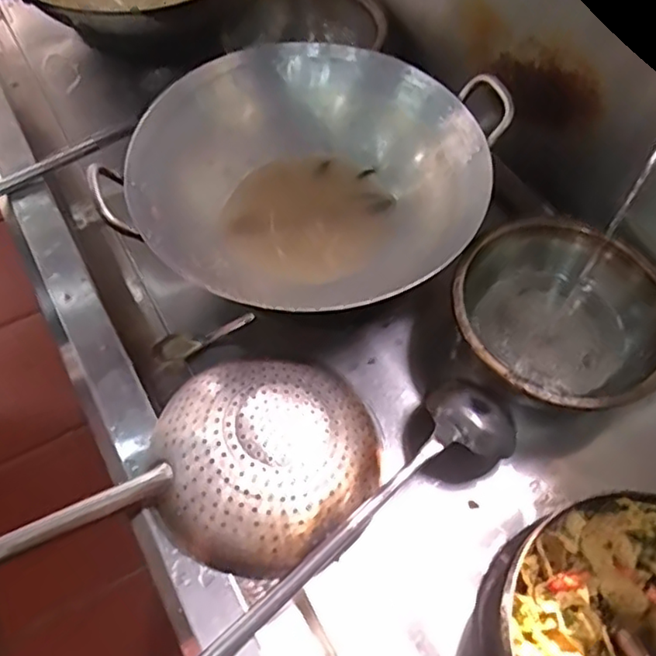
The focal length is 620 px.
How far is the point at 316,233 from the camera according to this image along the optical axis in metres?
1.000

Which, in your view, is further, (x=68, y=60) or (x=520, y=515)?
(x=68, y=60)

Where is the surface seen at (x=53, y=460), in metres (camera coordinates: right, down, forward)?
(-0.713, 0.344, 1.610)

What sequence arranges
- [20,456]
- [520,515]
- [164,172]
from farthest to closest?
1. [20,456]
2. [164,172]
3. [520,515]

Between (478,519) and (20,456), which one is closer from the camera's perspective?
(478,519)

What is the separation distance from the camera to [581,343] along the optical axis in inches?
33.76

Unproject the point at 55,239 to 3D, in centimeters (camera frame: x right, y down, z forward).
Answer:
(-40.8, -13.2, 92.6)

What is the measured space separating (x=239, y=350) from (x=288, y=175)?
0.326 meters

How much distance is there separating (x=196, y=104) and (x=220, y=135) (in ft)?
0.189

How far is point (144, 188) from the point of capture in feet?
2.887

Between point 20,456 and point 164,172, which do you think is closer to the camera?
point 164,172

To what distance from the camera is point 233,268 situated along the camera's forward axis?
2.883ft

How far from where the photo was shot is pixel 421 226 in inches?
34.71

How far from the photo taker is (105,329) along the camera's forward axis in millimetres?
847

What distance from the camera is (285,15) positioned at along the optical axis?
3.797 feet

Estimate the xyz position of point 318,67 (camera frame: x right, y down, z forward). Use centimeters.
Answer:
(-1.5, -40.3, 95.5)

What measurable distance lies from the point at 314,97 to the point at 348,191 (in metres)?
0.155

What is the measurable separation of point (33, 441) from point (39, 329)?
0.297 m

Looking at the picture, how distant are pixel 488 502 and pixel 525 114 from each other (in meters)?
0.568

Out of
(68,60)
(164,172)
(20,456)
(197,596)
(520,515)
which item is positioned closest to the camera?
(197,596)

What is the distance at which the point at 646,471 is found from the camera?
0.869m

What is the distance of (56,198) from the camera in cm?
103.4

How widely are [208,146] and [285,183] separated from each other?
0.443 feet
